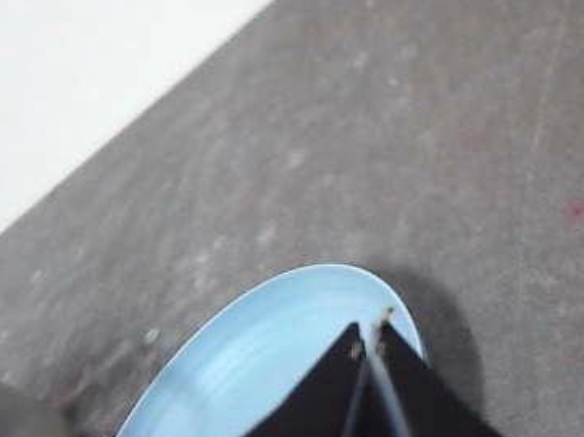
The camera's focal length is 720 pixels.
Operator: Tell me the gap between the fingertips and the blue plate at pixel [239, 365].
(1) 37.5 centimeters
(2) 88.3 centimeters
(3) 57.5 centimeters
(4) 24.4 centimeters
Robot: 4
